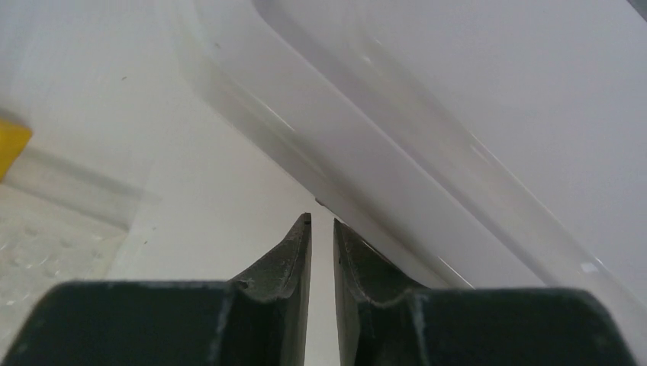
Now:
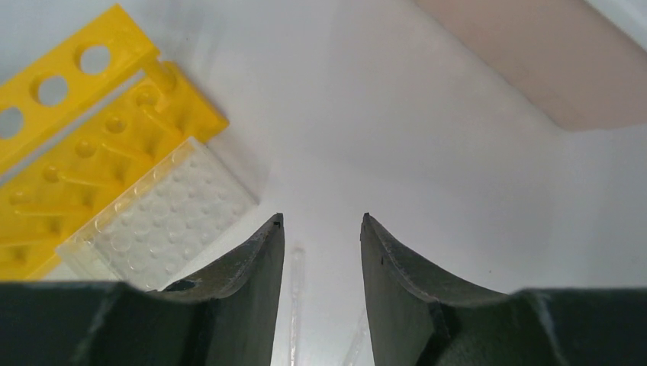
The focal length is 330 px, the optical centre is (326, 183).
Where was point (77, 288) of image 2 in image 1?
on the gripper
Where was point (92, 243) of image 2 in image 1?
out of view
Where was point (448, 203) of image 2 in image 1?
hidden
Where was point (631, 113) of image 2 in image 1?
out of view
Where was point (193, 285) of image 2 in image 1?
on the gripper
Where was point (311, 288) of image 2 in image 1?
out of view
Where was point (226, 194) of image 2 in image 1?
hidden
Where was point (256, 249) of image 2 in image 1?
on the gripper
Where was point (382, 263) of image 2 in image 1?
on the gripper
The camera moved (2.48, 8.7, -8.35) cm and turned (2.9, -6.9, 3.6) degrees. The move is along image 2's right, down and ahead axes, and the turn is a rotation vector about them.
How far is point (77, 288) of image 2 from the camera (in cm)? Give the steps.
In image 1: it moves with the camera, so can't triangulate
Depth by eye ≈ 3.4 cm
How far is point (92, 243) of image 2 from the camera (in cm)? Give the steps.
In image 1: out of view, so can't triangulate
Depth by eye ≈ 27.5 cm
